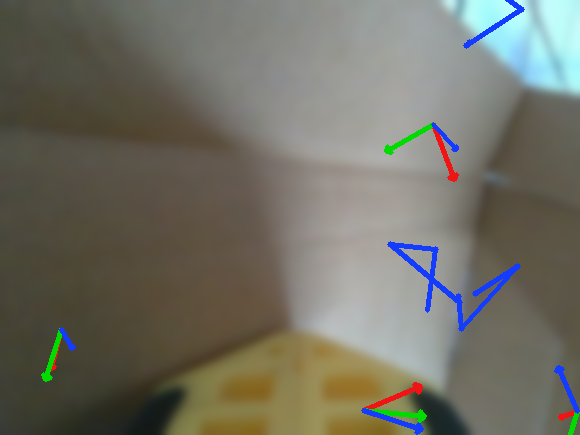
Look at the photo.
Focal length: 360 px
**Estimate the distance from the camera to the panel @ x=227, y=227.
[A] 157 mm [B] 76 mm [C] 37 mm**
[B]

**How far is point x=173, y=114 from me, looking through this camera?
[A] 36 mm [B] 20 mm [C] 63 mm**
[C]

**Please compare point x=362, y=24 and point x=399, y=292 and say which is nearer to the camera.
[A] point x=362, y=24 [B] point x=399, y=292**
[A]

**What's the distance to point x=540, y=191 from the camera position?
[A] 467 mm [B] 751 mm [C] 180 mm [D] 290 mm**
[C]

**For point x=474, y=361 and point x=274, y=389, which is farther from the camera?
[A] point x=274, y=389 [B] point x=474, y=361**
[B]

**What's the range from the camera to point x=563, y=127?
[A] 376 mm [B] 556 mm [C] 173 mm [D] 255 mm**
[C]

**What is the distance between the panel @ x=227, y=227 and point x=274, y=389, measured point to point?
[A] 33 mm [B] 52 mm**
[A]

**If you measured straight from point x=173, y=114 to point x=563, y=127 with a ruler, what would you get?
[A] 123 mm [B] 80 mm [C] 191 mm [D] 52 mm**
[C]

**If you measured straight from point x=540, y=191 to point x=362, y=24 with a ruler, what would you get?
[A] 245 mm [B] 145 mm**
[B]

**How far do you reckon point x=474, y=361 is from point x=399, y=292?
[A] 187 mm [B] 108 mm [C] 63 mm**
[B]

